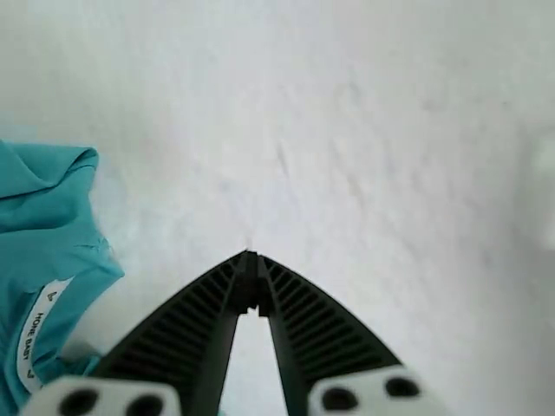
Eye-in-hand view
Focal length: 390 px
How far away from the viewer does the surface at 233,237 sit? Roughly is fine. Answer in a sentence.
The surface at 233,237 sits 20 cm from the camera.
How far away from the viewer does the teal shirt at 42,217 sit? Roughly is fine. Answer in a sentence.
The teal shirt at 42,217 sits 17 cm from the camera.
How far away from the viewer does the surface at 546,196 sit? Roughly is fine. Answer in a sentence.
The surface at 546,196 sits 19 cm from the camera.
